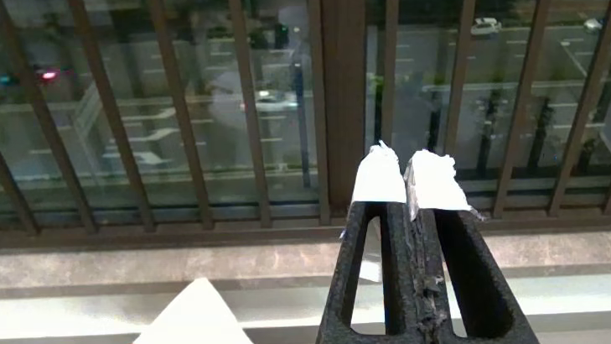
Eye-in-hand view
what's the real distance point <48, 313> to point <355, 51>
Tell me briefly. Taking depth into account, point <48, 313> and point <355, 51> are 0.910 meters apart.
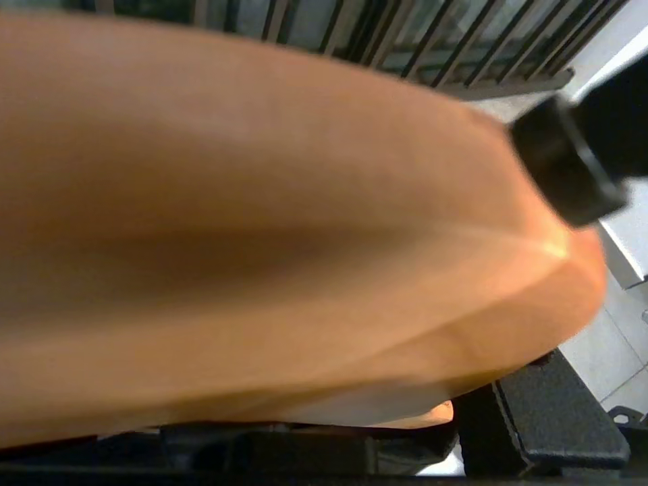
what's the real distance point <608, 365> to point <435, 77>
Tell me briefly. Taking depth into account, point <608, 365> and point <435, 77> are 1.036 meters apart.
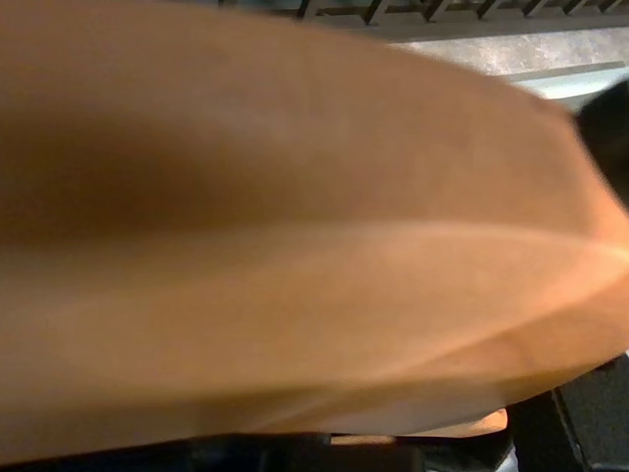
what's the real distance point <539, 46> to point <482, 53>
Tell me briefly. Taking depth into account, point <539, 46> and point <482, 53> are 0.171 meters apart.
